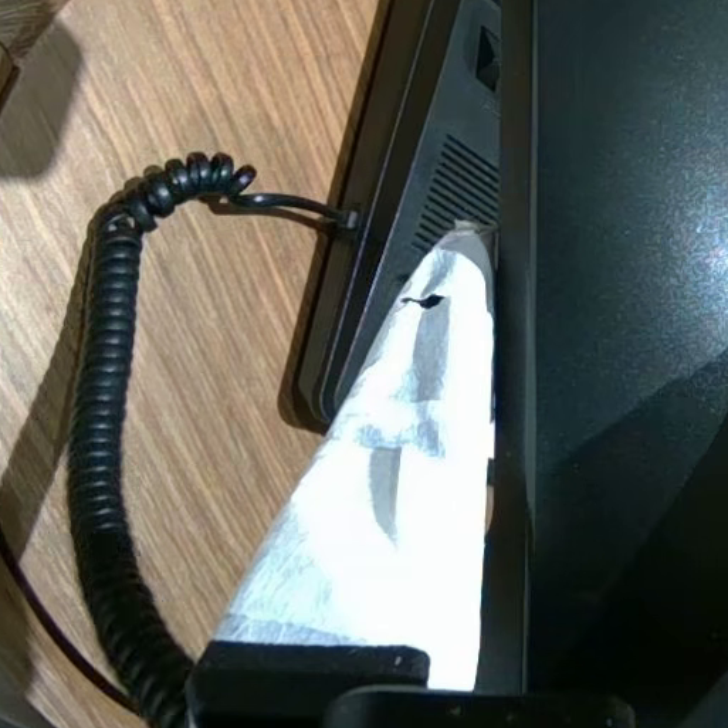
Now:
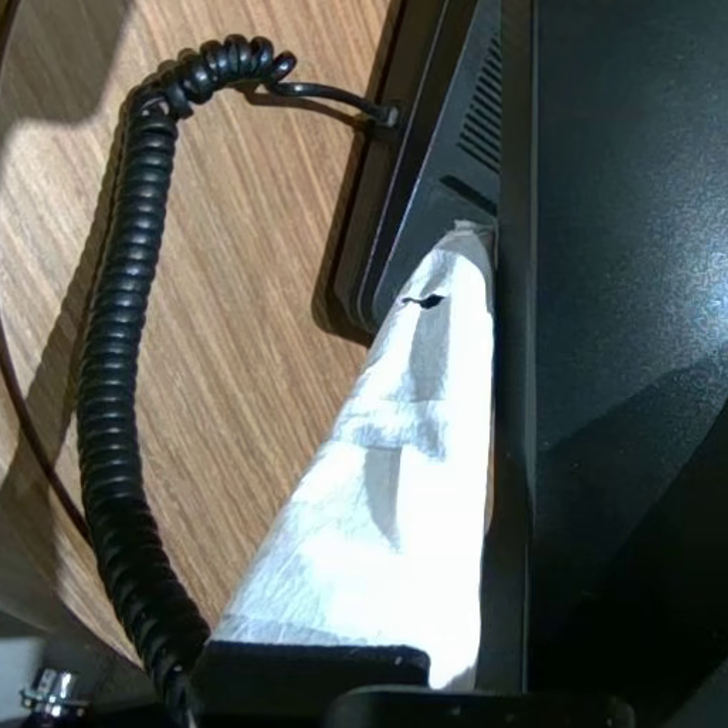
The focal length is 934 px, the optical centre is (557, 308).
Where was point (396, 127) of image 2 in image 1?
[356, 228]
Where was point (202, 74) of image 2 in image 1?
[164, 190]
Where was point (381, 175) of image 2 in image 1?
[342, 273]
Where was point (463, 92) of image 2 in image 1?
[416, 195]
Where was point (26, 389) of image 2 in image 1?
out of view
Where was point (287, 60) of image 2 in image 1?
[246, 173]
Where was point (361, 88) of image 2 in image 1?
[323, 192]
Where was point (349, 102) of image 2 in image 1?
[310, 208]
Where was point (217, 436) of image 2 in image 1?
[186, 532]
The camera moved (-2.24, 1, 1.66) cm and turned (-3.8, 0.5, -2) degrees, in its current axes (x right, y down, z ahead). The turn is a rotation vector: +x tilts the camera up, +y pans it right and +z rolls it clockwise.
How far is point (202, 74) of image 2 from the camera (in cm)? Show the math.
Match in image 1: (164, 190)
Lens distortion: small
Without the rotation = (164, 190) rotated by (3.8, -0.5, 2) degrees = (155, 112)
Disparity in x = 155 − 202 = -47 px
Pixels from centre = 155 − 557 = -402 px
Depth = (focal length × move right − pixels from centre × move ahead) / disparity = (934 × (-2.24) − (-402) × 1.66) / (-47) = (-2092.16 − (-667.32)) / (-47) = -1424.84 / (-47) = 30.3 cm
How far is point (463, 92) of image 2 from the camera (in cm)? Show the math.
Match in image 1: (416, 195)
Lens distortion: small
Without the rotation = (416, 195) rotated by (3.8, -0.5, 2) degrees = (411, 126)
Disparity in x = 411 − 463 = -52 px
Pixels from centre = 411 − 557 = -146 px
Depth = (focal length × move right − pixels from centre × move ahead) / disparity = (934 × (-2.24) − (-146) × 1.66) / (-52) = (-2092.16 − (-242.36)) / (-52) = -1849.8 / (-52) = 35.6 cm
